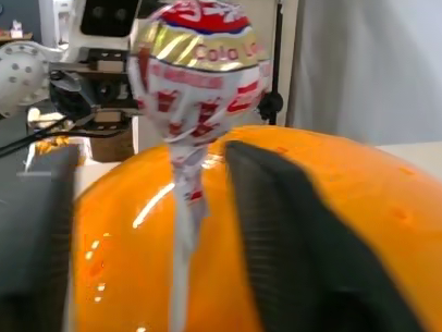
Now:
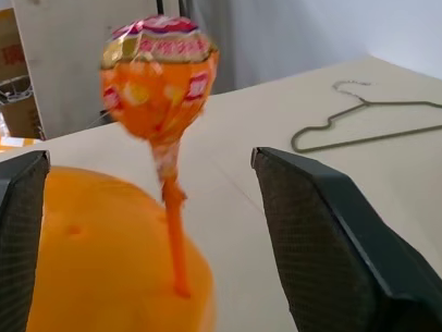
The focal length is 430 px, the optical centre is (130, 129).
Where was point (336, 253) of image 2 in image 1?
on the gripper
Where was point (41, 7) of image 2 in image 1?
hidden
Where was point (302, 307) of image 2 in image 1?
on the gripper
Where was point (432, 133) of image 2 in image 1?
out of view
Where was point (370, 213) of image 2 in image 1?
on the gripper
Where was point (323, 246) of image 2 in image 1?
on the gripper
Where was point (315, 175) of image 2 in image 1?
on the gripper
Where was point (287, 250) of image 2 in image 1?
on the gripper
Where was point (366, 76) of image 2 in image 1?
out of view
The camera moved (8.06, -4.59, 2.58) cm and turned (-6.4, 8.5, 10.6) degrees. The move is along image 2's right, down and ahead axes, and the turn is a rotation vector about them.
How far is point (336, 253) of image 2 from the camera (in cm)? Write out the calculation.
Same point in image 1: it moves with the camera, so can't triangulate
Estimated depth ≈ 6.7 cm
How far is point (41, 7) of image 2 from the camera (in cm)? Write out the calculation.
Same point in image 1: hidden, so can't triangulate
Estimated depth ≈ 101.8 cm
